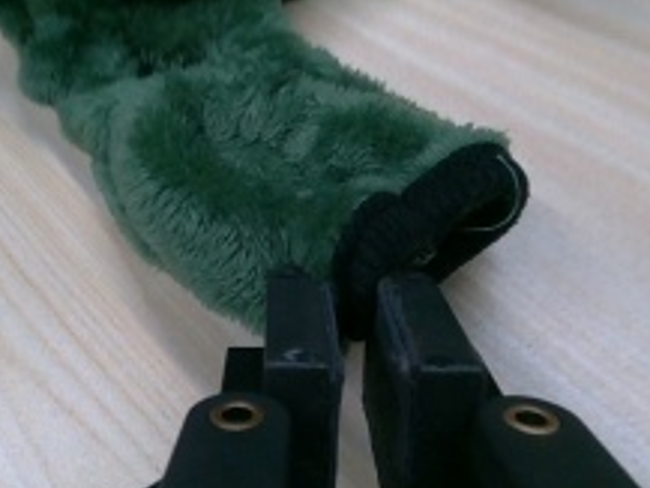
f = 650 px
**Question:** What depth would a depth sensor at the camera report for the black cuff seen at (441, 211)? Roughly is fine. Don't use digits.
**Answer:** ten centimetres

**Question:** Checking: how far is point (648, 4) from my camera right now? Roughly is fine. Don't use digits.
**Answer:** seventeen centimetres

**Question:** Would you say point (399, 1) or point (510, 426) is farther from the camera?
**Answer:** point (399, 1)

**Question:** I need the actual distance from point (510, 426) to the black cuff seen at (441, 211), not the on-screen one. Roughly is fine. Don't use digits.
**Answer:** four centimetres

**Question:** Tell me: point (304, 28) or point (633, 202), which is nearer the camera?
**Answer:** point (633, 202)

**Question:** What's the spatial distance between point (465, 187) and point (648, 4)? Roughly is fine. Don't use digits.
**Answer:** ten centimetres

**Question:** What's the distance from my viewpoint to point (205, 267)? Roughly is fine. Don't use digits.
**Answer:** ten centimetres

**Question:** Taking depth into account, what's the distance between point (304, 28) and point (633, 202)? Roughly is fine. Don't use digits.
**Answer:** nine centimetres

